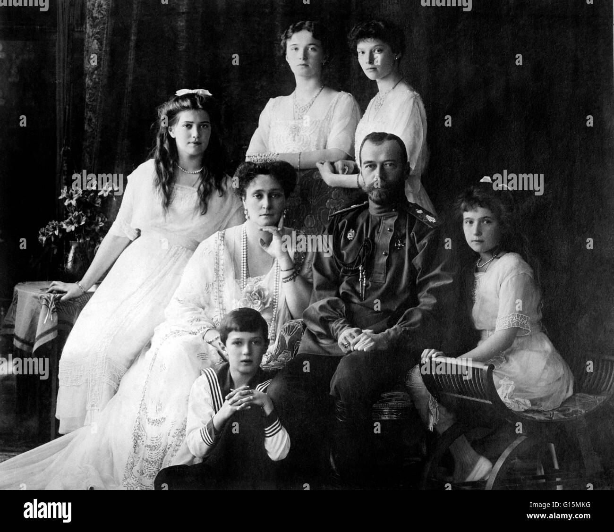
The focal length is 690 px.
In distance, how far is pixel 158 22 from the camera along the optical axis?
15.8ft

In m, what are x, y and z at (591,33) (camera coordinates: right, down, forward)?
(2.00, -1.64, 4.84)

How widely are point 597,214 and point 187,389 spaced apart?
3.05 m

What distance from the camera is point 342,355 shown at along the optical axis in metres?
4.56

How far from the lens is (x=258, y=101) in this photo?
15.6ft

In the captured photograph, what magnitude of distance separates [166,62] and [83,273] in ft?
5.17

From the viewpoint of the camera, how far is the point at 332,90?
15.6 feet

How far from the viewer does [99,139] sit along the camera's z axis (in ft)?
15.7

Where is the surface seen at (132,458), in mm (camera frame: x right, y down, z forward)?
(-1159, 1279, 4566)

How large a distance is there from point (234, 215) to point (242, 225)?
0.32 feet

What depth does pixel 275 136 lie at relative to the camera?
4.72 m

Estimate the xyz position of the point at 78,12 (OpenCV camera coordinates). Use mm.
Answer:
(-1618, -1793, 4863)

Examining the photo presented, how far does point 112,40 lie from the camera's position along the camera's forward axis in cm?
481

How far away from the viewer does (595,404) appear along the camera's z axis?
15.3 feet

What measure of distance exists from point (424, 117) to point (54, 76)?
103 inches

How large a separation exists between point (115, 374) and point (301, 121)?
2.14 metres

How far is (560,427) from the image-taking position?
15.1 feet

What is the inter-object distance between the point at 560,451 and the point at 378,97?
2707 mm
